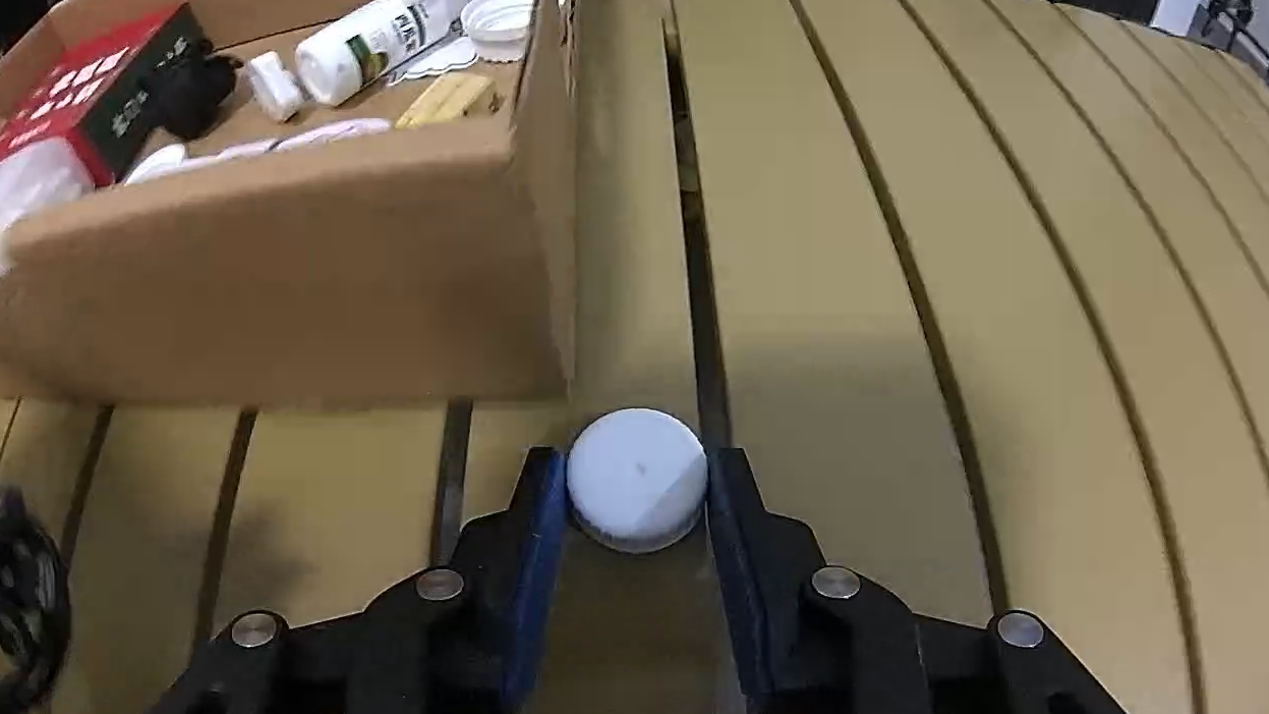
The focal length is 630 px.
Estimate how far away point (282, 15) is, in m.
0.242
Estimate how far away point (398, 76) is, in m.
0.206
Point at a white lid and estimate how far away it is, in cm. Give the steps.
Position in the image: (638, 470)
Edge pixels: (637, 408), (637, 552)
Span in pixels = 552 − 408 = 144 px
Real span ≈ 2.8 cm
Distance = focal length × real span / span in pixels = 630 × 2.8 / 144 = 12.2 cm
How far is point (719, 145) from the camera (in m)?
0.190
